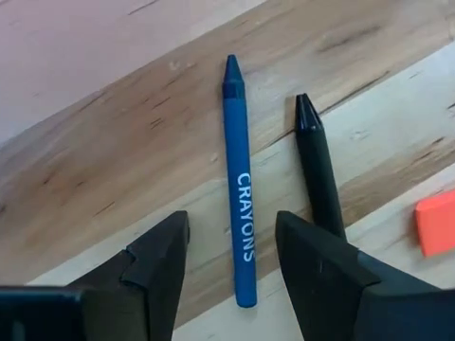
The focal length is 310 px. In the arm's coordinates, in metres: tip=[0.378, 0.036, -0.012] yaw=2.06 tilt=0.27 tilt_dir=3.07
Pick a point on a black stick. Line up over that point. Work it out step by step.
Black stick: at (315, 155)
Going straight down, the gripper lands at: (236, 226)
Gap right in the image ≈ 0.028 m
Gap up in the image ≈ 0.025 m
Image right, in the arm's axes = (cos(yaw), sin(yaw)) = (cos(2.06), sin(2.06)) = (-0.470, 0.883)
Image up, in the arm's axes = (-sin(yaw), cos(yaw)) = (-0.883, -0.470)
Move = gap right · image right + gap up · image up = 0.028 · (-0.470, 0.883) + 0.025 · (-0.883, -0.470) = (-0.035, 0.013) m
Goal = tip + move = (0.378, 0.036) + (-0.035, 0.013) = (0.343, 0.049) m
Length of the move = √((-0.035)² + 0.013²) = 0.037 m
Lined up to begin with (within 0.02 m)? 0.037 ≥ 0.02, so no
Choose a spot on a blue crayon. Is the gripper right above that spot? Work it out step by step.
Blue crayon: at (236, 189)
Going straight down, the gripper lands at: (236, 226)
Gap right in the image ≈ -0.001 m
Gap up in the image ≈ 0.014 m
Image right, in the arm's axes = (cos(yaw), sin(yaw)) = (cos(2.06), sin(2.06)) = (-0.470, 0.883)
Image up, in the arm's axes = (-sin(yaw), cos(yaw)) = (-0.883, -0.470)
Move = gap right · image right + gap up · image up = -0.001 · (-0.470, 0.883) + 0.014 · (-0.883, -0.470) = (-0.012, -0.007) m
Goal = tip + move = (0.378, 0.036) + (-0.012, -0.007) = (0.366, 0.029) m
Length of the move = √((-0.012)² + (-0.007)²) = 0.014 m
Lined up (within 0.02 m)? 0.014 < 0.02, so yes
